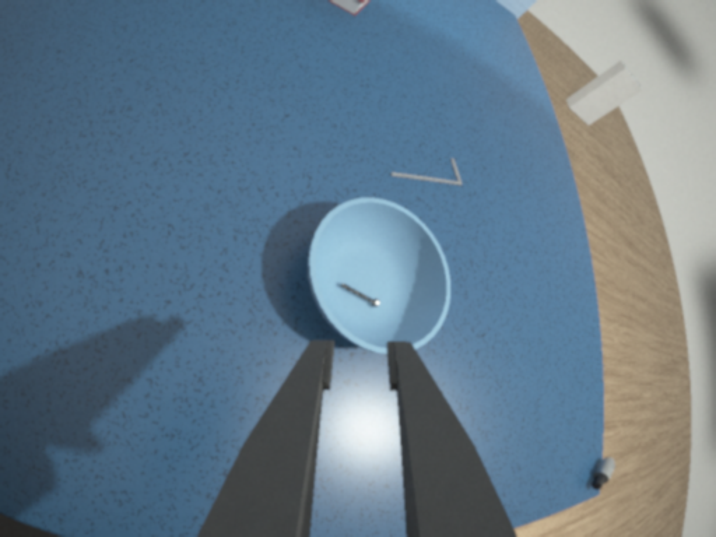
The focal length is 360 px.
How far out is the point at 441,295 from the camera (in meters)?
0.225

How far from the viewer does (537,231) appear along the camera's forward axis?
35.0 centimetres

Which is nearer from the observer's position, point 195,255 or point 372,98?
point 195,255

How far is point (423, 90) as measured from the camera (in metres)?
0.335

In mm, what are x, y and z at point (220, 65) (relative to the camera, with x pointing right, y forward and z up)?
(-105, 234, 156)

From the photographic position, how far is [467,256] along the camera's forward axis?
11.28 inches

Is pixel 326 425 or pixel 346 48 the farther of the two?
pixel 346 48

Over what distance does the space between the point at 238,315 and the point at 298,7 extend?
12.06 inches

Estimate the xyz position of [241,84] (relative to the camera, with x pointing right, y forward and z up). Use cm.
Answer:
(-8.7, 23.8, 13.7)

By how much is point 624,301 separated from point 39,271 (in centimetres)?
286.0

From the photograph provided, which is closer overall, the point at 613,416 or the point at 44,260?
the point at 44,260

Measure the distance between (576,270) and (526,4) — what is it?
0.641 m

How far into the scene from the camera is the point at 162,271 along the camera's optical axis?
178 mm

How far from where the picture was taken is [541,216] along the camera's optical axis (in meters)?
0.365

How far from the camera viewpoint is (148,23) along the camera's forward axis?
0.707 feet

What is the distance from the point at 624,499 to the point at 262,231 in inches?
106.11

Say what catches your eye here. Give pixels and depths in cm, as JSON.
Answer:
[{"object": "bolt", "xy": [374, 302], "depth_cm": 22.4}, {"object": "hex key", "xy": [432, 179], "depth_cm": 29.2}, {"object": "plug", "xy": [603, 473], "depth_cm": 27.8}, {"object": "bowl", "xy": [381, 270], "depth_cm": 23.8}]

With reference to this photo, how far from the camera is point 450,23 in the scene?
435 millimetres
